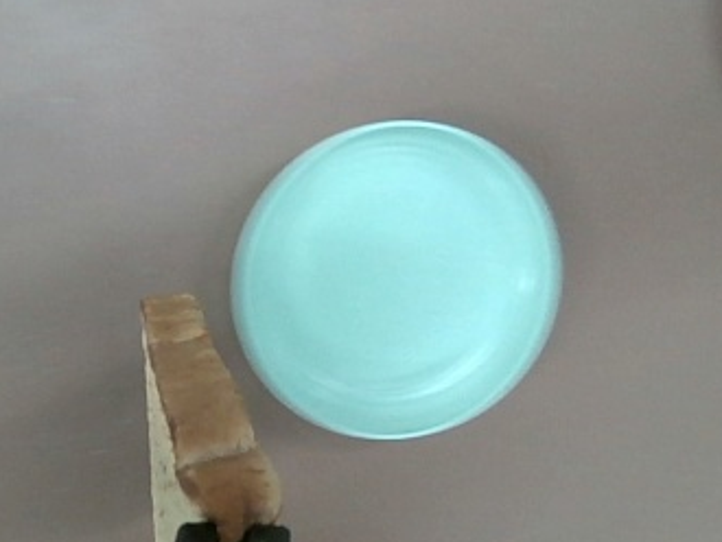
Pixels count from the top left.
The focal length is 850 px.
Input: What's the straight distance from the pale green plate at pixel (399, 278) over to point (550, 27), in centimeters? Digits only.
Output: 18.2
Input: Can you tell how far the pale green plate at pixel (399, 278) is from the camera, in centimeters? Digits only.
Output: 54.2
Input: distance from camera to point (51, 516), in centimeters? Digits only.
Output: 52.7
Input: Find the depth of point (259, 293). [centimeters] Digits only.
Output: 51.5
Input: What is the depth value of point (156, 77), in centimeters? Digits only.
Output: 48.7
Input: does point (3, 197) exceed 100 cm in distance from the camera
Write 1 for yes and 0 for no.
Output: 0
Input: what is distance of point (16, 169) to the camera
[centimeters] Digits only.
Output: 47.9
